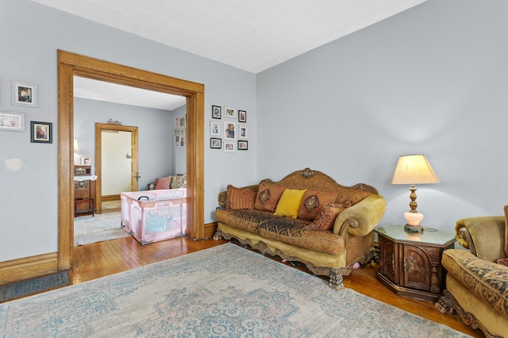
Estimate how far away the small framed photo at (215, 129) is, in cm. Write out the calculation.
Endpoints: (215, 121), (215, 136)
Real size ≈ 25.3 cm
Size in pixels = 136 − 121 = 15 px
Focal length ≈ 240 px
Depth = focal length × real size ÷ size in pixels = 240 × 25.3 ÷ 15 = 404.8 cm
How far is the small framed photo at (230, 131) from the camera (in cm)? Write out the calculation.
Endpoints: (229, 122), (229, 139)
Real size ≈ 30.0 cm
Size in pixels = 139 − 122 = 17 px
Depth = focal length × real size ÷ size in pixels = 240 × 30.0 ÷ 17 = 423.5 cm
